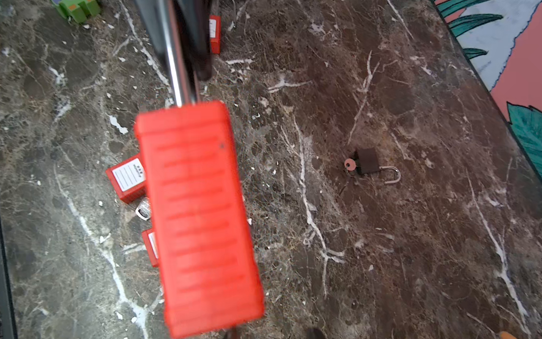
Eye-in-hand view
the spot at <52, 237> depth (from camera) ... 0.28 m
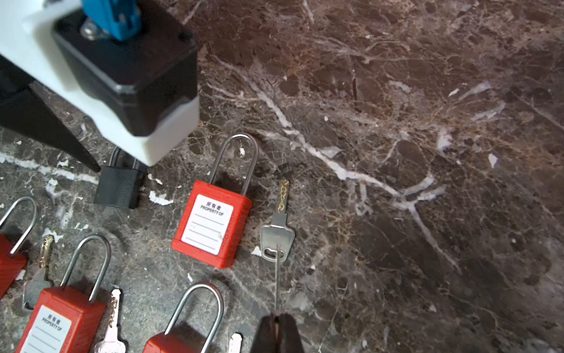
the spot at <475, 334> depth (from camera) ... 0.16 m
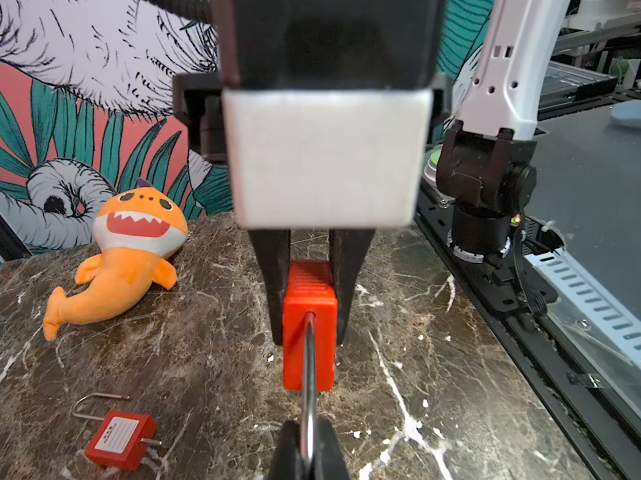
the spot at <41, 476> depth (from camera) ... 0.29 m
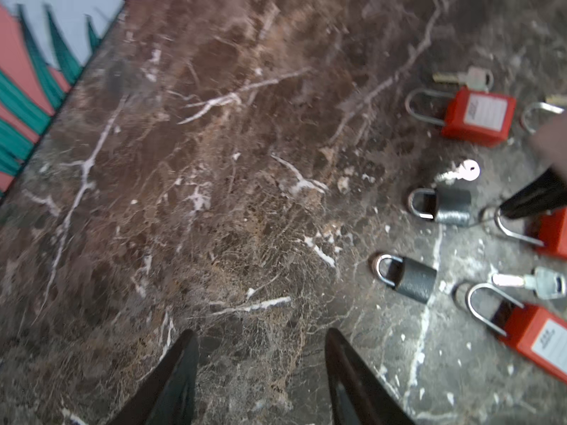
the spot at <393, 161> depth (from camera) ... 0.26 m
